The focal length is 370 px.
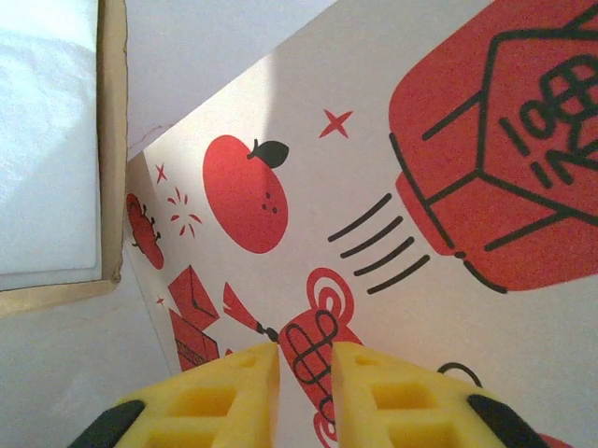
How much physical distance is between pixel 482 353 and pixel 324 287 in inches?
1.64

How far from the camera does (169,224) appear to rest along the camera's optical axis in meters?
0.154

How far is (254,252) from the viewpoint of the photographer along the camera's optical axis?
0.392 ft

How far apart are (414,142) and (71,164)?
14.8 centimetres

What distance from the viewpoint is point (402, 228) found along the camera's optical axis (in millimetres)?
81

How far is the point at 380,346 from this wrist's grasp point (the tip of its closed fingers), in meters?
0.020

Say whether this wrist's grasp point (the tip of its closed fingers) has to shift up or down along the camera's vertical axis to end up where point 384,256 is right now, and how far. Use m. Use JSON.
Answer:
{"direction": "up", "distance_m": 0.027}

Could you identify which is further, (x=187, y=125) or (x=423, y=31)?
(x=187, y=125)

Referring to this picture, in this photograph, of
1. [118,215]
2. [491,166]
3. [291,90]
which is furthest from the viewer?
[118,215]

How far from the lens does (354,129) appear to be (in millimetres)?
81

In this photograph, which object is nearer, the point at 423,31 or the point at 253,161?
the point at 423,31

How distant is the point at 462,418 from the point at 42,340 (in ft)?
0.583

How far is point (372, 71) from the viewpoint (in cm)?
7.5

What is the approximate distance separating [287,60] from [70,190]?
0.387 ft

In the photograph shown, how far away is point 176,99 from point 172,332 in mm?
138

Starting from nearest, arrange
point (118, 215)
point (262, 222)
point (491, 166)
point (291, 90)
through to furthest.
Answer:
point (491, 166) < point (291, 90) < point (262, 222) < point (118, 215)

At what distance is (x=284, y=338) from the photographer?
12.2cm

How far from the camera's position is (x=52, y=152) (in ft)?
0.506

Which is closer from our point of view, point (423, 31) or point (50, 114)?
point (423, 31)

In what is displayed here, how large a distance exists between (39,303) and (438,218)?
130 mm

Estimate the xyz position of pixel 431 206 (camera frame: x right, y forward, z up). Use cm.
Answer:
(2.7, 7.5, 0.3)

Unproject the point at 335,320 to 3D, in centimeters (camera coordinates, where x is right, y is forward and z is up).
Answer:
(1.0, 10.2, -2.7)

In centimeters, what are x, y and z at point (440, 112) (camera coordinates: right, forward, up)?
(2.6, 6.8, 2.1)

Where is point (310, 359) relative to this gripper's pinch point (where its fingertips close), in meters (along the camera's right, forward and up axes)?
(0.002, 0.023, -0.008)

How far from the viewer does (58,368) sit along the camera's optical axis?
0.166 meters

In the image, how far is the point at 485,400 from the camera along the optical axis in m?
0.062

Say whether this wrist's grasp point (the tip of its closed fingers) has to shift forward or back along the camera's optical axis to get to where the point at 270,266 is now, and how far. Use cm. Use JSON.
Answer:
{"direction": "forward", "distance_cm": 2.2}
